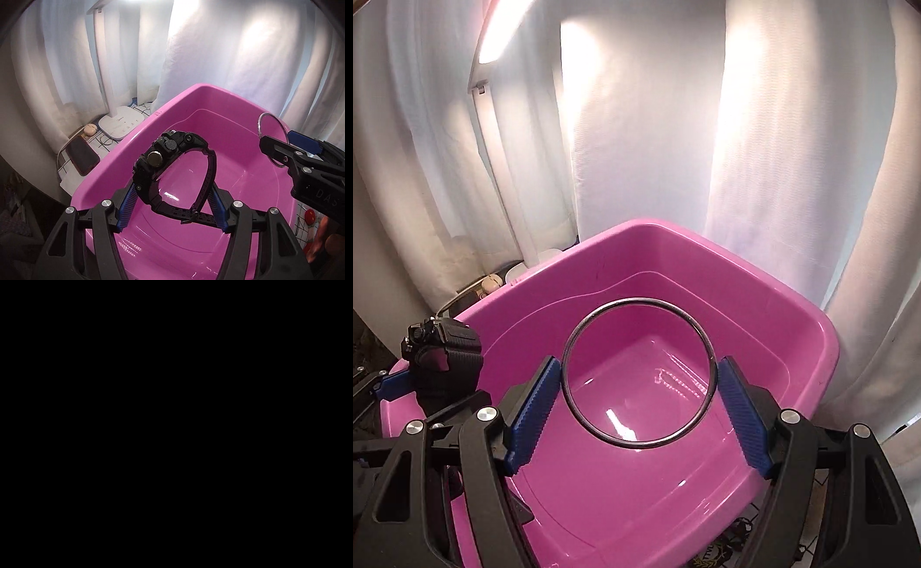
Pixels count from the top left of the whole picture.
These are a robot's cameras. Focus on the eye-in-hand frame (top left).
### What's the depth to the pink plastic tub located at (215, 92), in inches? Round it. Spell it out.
eleven inches

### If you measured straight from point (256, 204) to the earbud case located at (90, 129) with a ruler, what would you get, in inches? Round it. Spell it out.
twenty inches

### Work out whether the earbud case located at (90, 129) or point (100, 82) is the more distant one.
the earbud case located at (90, 129)

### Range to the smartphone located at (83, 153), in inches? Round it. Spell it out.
fourteen inches

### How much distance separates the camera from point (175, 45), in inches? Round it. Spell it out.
eight inches

